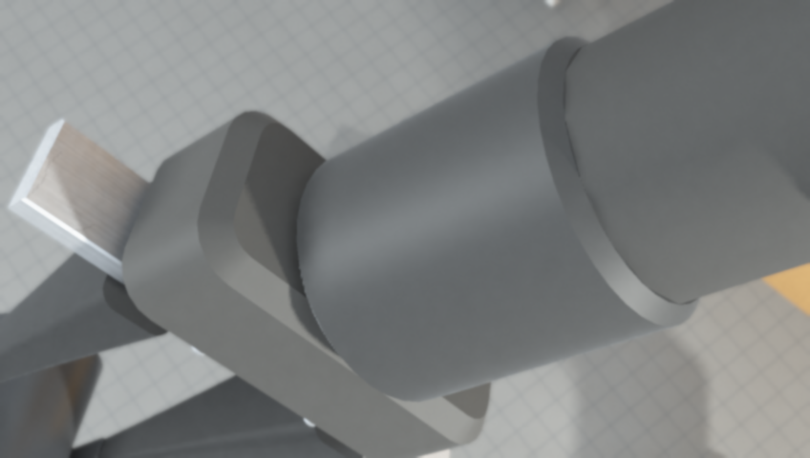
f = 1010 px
How much more distant from the viewpoint is the spot at pixel (389, 445) than the spot at pixel (409, 127)? Reply in plain English. Answer: The front-to-back separation from the spot at pixel (409, 127) back to the spot at pixel (389, 445) is 1.6 inches.
Tell me if the spot at pixel (563, 123) is beyond 8.7 inches from the camera. (yes/no) Answer: No
what is distance of the spot at pixel (793, 301) to the camera
Reply in plain English. Answer: In this image, the depth of the spot at pixel (793, 301) is roughly 26.9 inches.
